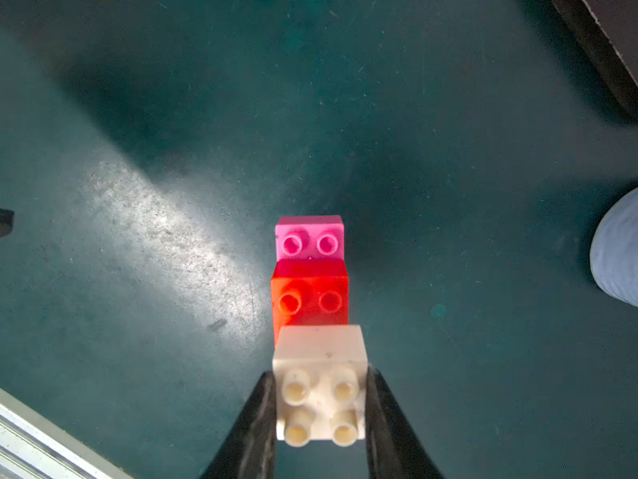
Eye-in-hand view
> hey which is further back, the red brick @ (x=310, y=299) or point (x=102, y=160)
Point (x=102, y=160).
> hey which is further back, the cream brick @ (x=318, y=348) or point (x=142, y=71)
Point (x=142, y=71).
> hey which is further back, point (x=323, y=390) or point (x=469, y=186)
Point (x=469, y=186).
